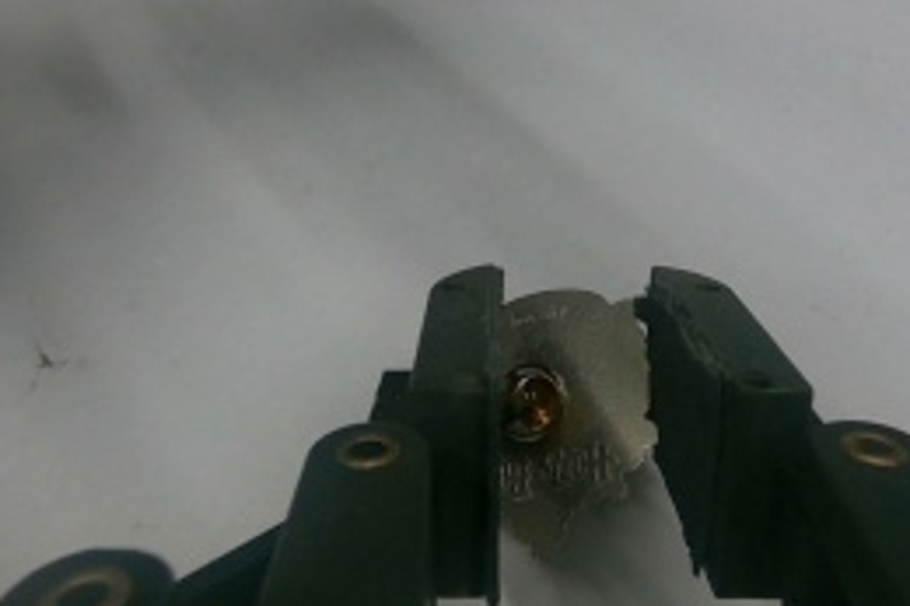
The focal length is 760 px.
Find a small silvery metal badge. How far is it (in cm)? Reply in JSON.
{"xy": [572, 394], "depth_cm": 9.2}
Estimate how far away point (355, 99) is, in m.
0.165
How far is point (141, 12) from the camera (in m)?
0.188
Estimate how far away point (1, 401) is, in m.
0.129
